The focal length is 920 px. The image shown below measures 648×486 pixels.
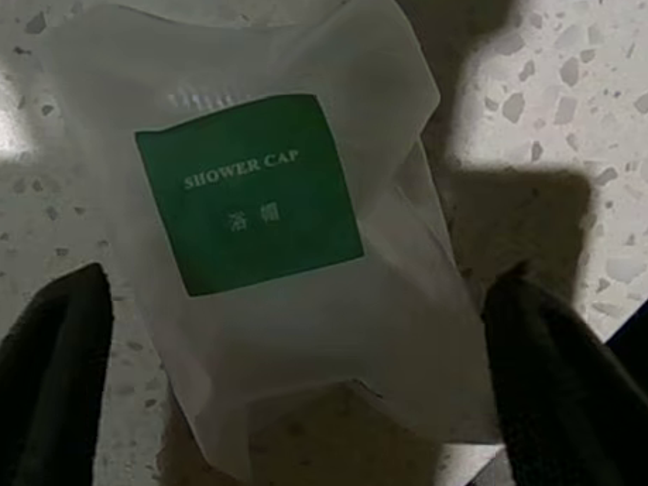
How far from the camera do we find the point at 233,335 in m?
0.145

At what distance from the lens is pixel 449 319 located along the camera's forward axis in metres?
0.152

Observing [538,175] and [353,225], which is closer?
[353,225]

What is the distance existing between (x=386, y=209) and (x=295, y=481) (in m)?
0.070

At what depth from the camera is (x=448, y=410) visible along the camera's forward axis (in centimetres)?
15.7

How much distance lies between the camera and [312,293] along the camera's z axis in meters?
0.143

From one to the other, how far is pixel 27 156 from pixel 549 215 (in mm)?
96

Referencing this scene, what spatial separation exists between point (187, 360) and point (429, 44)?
0.223 feet

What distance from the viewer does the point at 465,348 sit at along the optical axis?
155 mm

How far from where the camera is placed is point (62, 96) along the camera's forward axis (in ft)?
0.493

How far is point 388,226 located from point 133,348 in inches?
2.32

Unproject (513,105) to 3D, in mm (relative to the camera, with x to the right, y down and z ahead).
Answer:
(33, -24, 169)

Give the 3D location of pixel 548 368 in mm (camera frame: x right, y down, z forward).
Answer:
(28, 16, 116)

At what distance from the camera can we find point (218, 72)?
0.483ft

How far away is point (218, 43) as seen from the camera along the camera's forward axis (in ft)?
0.497

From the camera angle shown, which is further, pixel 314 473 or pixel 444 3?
pixel 314 473

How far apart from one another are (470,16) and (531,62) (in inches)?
0.55

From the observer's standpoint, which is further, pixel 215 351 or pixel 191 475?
pixel 191 475

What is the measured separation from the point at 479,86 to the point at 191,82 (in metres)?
0.052

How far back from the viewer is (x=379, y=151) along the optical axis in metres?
0.147

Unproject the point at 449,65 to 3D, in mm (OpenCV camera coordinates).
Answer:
(21, -30, 165)
